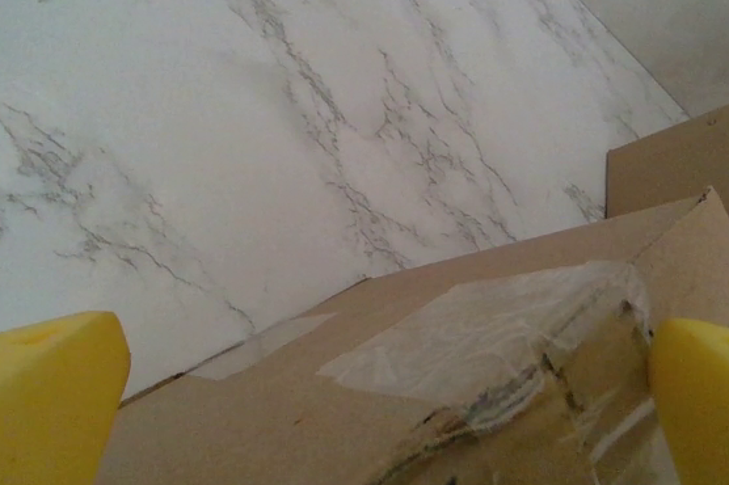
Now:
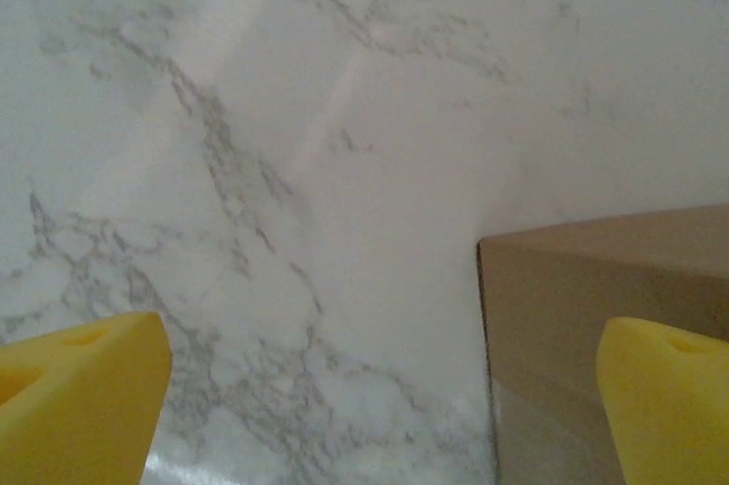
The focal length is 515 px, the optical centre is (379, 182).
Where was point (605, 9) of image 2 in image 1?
[6, 306]
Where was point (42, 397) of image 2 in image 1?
on the gripper
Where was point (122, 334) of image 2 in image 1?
on the gripper
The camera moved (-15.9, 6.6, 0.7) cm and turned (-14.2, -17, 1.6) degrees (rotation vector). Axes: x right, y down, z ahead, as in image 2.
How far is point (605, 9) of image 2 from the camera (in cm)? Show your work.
In image 1: (6, 306)
Lens distortion: small
Without the rotation = (6, 306) rotated by (14.2, 17, -1.6) degrees = (210, 174)
Shift in x = 210 - 605 = -395 px
Pixels from centre = 210 - 379 = -169 px
Depth = (focal length * move right - pixels from centre * move ahead) / shift = (515 * (-15.9) - (-169) * 0.7) / (-395) = (-8188.5 - (-118.3)) / (-395) = -8070.2 / (-395) = 20.4 cm
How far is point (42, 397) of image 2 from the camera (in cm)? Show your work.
In image 1: it moves with the camera, so can't triangulate
Estimated depth ≈ 6.4 cm
